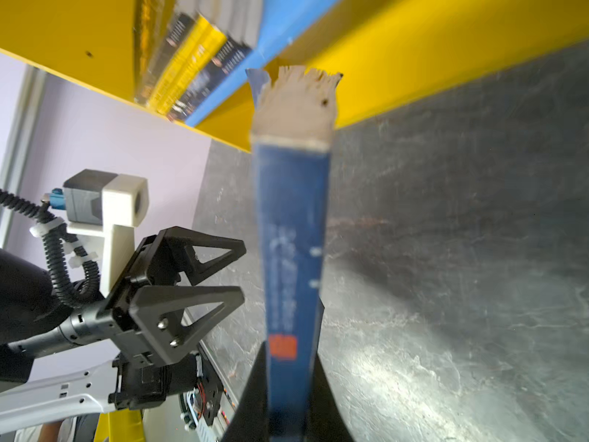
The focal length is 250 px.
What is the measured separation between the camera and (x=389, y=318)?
0.765 ft

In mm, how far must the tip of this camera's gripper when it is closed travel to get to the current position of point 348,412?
205

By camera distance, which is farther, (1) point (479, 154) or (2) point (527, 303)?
(1) point (479, 154)

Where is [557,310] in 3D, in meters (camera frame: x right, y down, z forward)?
(0.160, 0.051, 0.159)

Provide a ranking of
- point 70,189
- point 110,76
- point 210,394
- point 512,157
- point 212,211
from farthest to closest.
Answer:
1. point 212,211
2. point 210,394
3. point 110,76
4. point 512,157
5. point 70,189

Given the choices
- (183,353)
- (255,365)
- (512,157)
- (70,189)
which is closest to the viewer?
(255,365)

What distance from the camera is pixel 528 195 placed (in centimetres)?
17.6

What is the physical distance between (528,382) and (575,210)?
0.104 m

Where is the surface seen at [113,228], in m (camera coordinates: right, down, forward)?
(-0.135, 0.005, 0.179)

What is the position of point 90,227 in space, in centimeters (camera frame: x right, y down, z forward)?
(-15.1, 0.4, 17.6)

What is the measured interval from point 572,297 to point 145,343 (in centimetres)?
29.2

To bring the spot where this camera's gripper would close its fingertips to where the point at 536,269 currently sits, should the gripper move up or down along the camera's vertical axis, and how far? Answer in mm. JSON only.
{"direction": "up", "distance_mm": 18}

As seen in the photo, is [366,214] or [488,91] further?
[366,214]

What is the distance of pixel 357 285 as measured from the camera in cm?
26.5

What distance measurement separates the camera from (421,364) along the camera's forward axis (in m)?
0.207

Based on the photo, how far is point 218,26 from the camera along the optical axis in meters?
0.191

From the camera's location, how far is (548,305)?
162 millimetres

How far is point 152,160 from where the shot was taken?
25.48 inches

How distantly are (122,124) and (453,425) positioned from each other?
0.778m

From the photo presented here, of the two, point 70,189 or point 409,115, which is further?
point 409,115

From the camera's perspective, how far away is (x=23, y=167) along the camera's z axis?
0.505 m

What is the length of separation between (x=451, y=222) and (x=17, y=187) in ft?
2.558

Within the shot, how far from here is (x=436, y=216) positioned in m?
0.218

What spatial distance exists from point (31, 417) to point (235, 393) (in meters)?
0.280

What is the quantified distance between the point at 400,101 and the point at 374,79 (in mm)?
45

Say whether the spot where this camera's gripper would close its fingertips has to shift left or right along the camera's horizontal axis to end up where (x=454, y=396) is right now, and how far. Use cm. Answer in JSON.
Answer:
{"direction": "right", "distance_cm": 12.0}

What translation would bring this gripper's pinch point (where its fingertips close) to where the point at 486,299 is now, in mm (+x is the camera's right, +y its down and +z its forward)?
(142, 5, 89)
